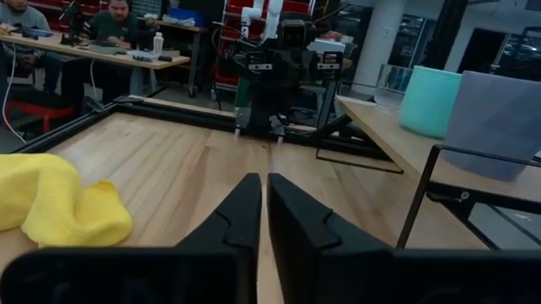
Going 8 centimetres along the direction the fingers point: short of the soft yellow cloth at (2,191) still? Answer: yes
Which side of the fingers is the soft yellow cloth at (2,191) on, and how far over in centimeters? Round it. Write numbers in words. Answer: twenty-six centimetres to the left
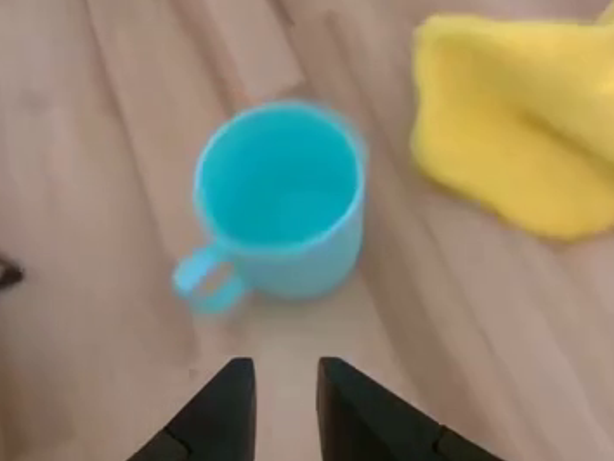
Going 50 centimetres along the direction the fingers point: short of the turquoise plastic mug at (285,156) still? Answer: no
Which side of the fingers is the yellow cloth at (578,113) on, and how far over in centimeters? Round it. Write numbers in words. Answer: eighteen centimetres to the right
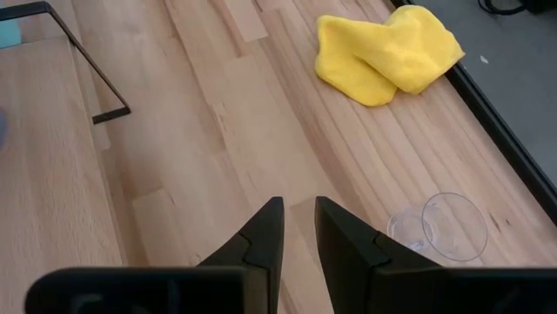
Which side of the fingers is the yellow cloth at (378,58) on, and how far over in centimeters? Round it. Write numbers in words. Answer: fourteen centimetres to the right
